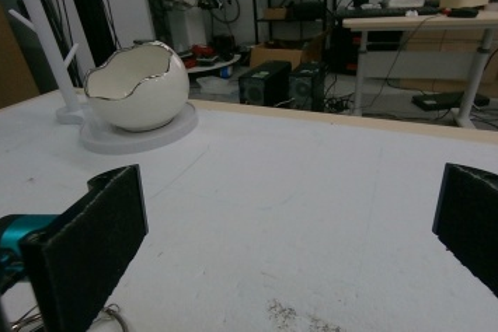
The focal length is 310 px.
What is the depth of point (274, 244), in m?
0.244
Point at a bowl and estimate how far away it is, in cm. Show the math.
Location: (150, 94)
Edges: (101, 116), (179, 59)
Size in the image = √((179 − 101)² + (116 − 59)²) = 97 px
Real size ≈ 12.3 cm
Depth = focal length × real size ÷ size in the image = 310 × 12.3 ÷ 97 = 39.3 cm
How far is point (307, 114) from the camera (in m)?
0.472
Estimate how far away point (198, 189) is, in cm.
31.3
